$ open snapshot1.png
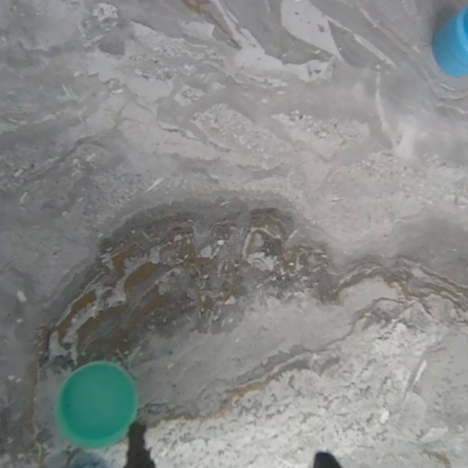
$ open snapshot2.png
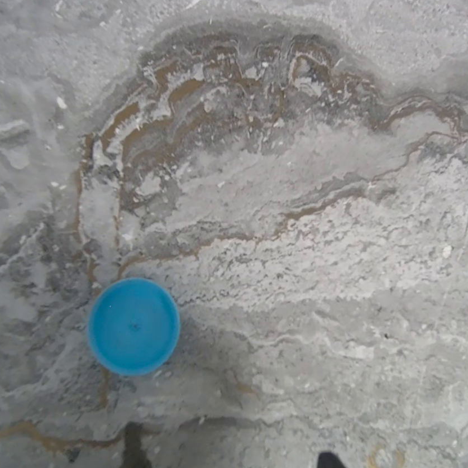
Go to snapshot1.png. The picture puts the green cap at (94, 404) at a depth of thirteen centimetres.
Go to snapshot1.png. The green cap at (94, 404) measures three centimetres across.
